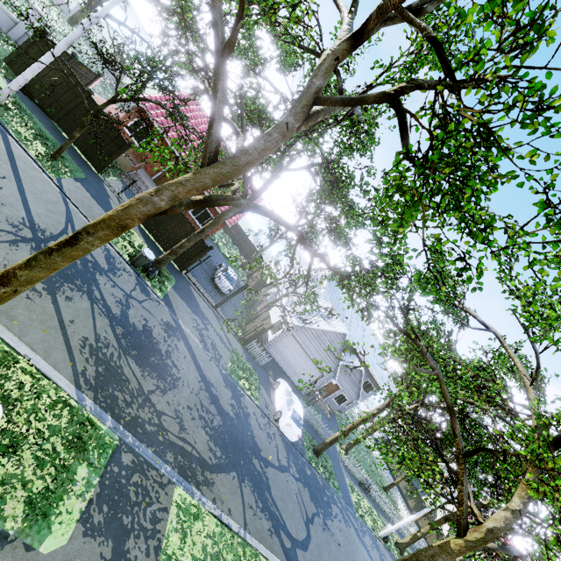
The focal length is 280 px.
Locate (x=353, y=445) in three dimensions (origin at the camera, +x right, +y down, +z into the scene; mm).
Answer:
(6858, 15481, 26281)

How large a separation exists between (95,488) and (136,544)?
62.9 inches

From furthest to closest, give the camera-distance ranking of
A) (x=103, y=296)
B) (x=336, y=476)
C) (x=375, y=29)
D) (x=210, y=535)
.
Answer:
1. (x=336, y=476)
2. (x=103, y=296)
3. (x=210, y=535)
4. (x=375, y=29)

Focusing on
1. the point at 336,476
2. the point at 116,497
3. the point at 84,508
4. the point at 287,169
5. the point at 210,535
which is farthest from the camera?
the point at 336,476

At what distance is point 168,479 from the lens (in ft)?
27.1

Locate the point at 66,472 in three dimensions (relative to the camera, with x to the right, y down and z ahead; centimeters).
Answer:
(-462, 413, 605)

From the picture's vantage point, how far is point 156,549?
672 centimetres

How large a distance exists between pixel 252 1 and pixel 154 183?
17361 millimetres

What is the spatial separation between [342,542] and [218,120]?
21052mm

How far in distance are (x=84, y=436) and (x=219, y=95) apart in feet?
27.1

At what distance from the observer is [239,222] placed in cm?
6969

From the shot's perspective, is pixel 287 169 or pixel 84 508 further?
pixel 287 169

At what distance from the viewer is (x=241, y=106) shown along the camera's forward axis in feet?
21.7

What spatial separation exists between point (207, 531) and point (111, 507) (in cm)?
337

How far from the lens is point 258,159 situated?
5387 millimetres

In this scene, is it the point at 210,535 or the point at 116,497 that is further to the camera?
the point at 210,535

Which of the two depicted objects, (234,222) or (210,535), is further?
(234,222)

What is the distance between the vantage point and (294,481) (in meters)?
15.0

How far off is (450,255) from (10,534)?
9139 millimetres

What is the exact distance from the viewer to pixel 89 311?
9.42 m

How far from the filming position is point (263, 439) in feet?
48.3

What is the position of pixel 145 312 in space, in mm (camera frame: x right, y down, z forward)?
(-5873, 1387, 12164)

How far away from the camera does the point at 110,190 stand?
52.1 ft
